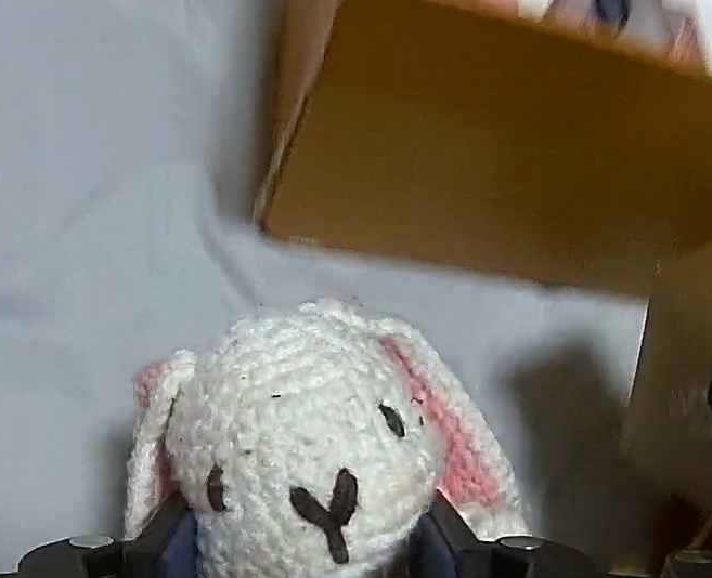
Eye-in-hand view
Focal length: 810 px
Query: Depth to the spot at x=527, y=469, please. Answer in centimeters. Digits only.
Result: 26.4
Query: Depth to the spot at x=525, y=220, please. Answer in centimeters. Digits only.
Result: 25.3
Query: Depth to the spot at x=231, y=408, please. Answer in centimeters. Digits only.
Result: 13.8
Query: Depth to the spot at x=340, y=349, please. Answer in centimeters. Digits only.
Result: 14.7
Query: Depth to the spot at x=450, y=304, please. Answer in centimeters. Digits only.
Result: 28.1
Query: Depth to the spot at x=151, y=62, please. Answer in centimeters. Digits only.
Result: 28.6
Query: Between the spot at x=525, y=220 and the spot at x=450, y=304, how far is it in centimeters? Digits only.
Result: 4.4
